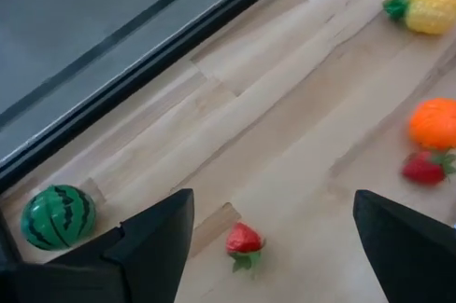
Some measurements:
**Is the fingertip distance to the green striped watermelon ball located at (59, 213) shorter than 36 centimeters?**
Yes

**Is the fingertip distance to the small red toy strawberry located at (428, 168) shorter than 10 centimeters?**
No

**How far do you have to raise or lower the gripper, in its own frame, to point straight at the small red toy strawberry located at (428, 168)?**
Down 5.4 centimeters

